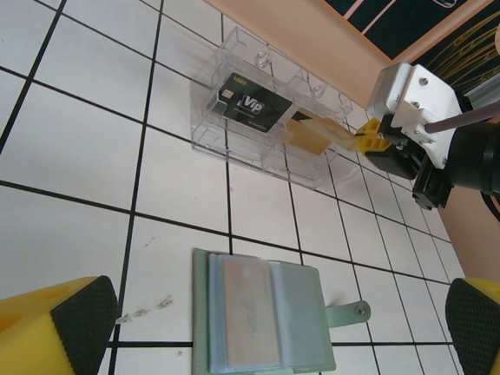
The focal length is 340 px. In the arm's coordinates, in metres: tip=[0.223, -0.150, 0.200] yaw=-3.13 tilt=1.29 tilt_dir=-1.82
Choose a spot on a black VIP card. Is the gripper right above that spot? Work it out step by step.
Black VIP card: pixel (247, 103)
Going straight down, the gripper lands: below the image
Offset right in the image ≈ 0.074 m
Offset up in the image ≈ 0.281 m
Image right, in the arm's axes = (cos(yaw), sin(yaw)) = (cos(-3.13), sin(-3.13)) = (-1.000, -0.012)
Image up, in the arm's axes = (-sin(yaw), cos(yaw)) = (0.012, -1.000)
Move = offset right × image right + offset up × image up = 0.074 × (-1.000, -0.012) + 0.281 × (0.012, -1.000) = (-0.071, -0.282) m
Goal = tip + move = (0.223, -0.150) + (-0.071, -0.282) = (0.152, -0.432) m
Length of the move = √((-0.071)² + (-0.282)²) = 0.291 m
Lined up (within 0.02 m)? 0.291 ≥ 0.02, so no
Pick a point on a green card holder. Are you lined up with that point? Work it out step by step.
Green card holder: pixel (353, 313)
Going straight down, the gripper lands: below the image
Offset right in the image ≈ 0.251 m
Offset up in the image ≈ 0.093 m
Image right, in the arm's axes = (cos(yaw), sin(yaw)) = (cos(-3.13), sin(-3.13)) = (-1.000, -0.012)
Image up, in the arm's axes = (-sin(yaw), cos(yaw)) = (0.012, -1.000)
Move = offset right × image right + offset up × image up = 0.251 × (-1.000, -0.012) + 0.093 × (0.012, -1.000) = (-0.250, -0.096) m
Goal = tip + move = (0.223, -0.150) + (-0.250, -0.096) = (-0.027, -0.246) m
Length of the move = √((-0.250)² + (-0.096)²) = 0.268 m
Lined up (within 0.02 m)? 0.268 ≥ 0.02, so no
